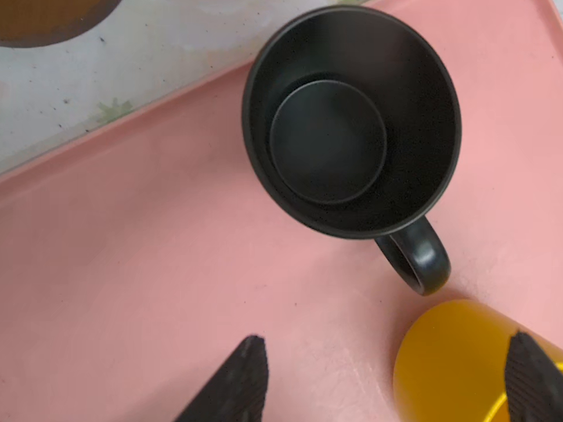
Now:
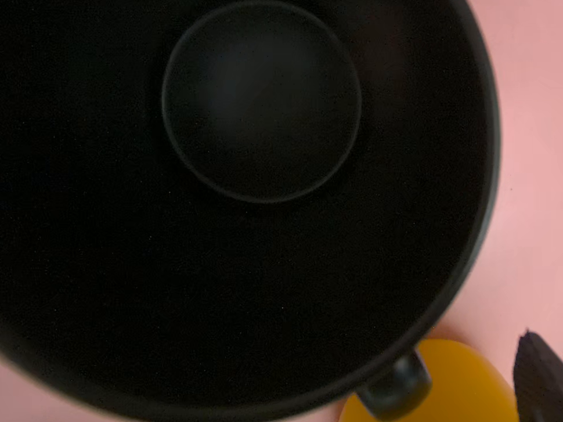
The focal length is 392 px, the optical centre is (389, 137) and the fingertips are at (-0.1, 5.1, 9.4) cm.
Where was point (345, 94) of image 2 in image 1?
[375, 131]
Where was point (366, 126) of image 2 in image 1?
[392, 149]
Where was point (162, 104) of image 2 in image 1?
[272, 157]
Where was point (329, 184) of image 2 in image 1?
[372, 189]
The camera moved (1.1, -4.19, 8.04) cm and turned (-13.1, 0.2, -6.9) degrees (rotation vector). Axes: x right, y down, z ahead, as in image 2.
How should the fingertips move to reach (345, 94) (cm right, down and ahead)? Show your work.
Same point in image 1: (375, 131)
Lens distortion: small
Without the rotation = (375, 131) rotated by (13.1, -0.2, 6.9) degrees = (380, 38)
Disparity in y = 38 - 94 = -56 px
Pixels from centre = 38 - 137 = -99 px
Depth = (focal length · move down - pixels from centre · move ahead) / disparity = (392 · (-4.19) - (-99) · 8.04) / (-56) = (-1642.48 - (-795.96)) / (-56) = -846.52 / (-56) = 15.1 cm
Right of the camera ≈ -1.7 cm
Down from the camera ≈ -1.5 cm
Offset = (right, down, depth) - fingertips = (-1.7, -1.5, 15.1) - (-0.1, 5.1, 9.4) = (-1.6, -6.6, 5.7) cm
Would the fingertips close on that exact spot? no
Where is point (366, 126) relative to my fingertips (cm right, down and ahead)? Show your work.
Same point in image 1: (392, 149)
Lens distortion: small
Without the rotation = (392, 149) rotated by (13.1, -0.2, 6.9) degrees = (395, 59)
Disparity in y = 59 - 126 = -67 px
Pixels from centre = 59 - 137 = -78 px
Depth = (focal length · move down - pixels from centre · move ahead) / disparity = (392 · (-4.19) - (-78) · 8.04) / (-67) = (-1642.48 - (-627.12)) / (-67) = -1015.36 / (-67) = 15.2 cm
Right of the camera = (x - centre x) · depth / focal length = (366 - 389) · 15.2 / 392 = -0.9 cm
Down from the camera = (y - centre y) · depth / focal length = (126 - 137) · 15.2 / 392 = -0.4 cm
Offset = (right, down, depth) - fingertips = (-0.9, -0.4, 15.2) - (-0.1, 5.1, 9.4) = (-0.8, -5.5, 5.8) cm
Would the fingertips close on that exact spot? no
